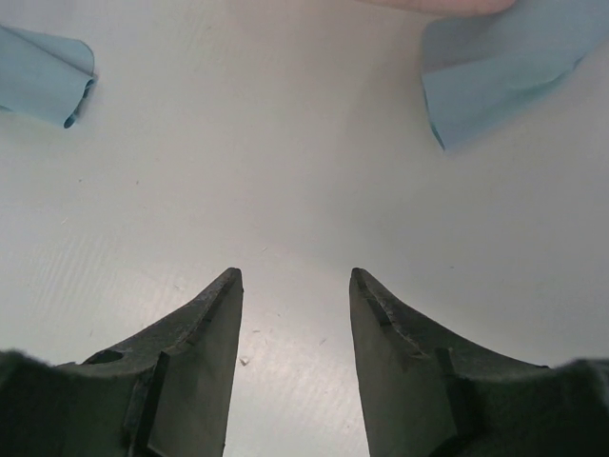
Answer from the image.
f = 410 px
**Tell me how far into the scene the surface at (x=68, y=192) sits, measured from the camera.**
24.2 centimetres

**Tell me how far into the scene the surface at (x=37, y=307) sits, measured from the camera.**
24.8 centimetres

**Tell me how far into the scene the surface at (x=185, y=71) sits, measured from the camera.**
22.7 centimetres

